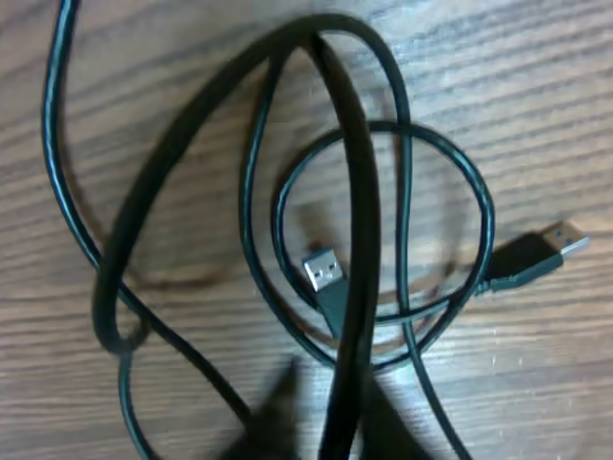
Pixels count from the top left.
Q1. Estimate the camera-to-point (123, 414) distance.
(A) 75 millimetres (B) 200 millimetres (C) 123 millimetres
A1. B

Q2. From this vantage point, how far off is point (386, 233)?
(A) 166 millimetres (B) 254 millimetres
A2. A

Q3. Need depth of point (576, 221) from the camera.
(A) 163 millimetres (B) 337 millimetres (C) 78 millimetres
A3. A

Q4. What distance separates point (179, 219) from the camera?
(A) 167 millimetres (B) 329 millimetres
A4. A

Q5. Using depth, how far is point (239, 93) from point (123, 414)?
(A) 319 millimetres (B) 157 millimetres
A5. B

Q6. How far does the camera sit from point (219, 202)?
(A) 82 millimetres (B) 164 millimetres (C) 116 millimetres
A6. B

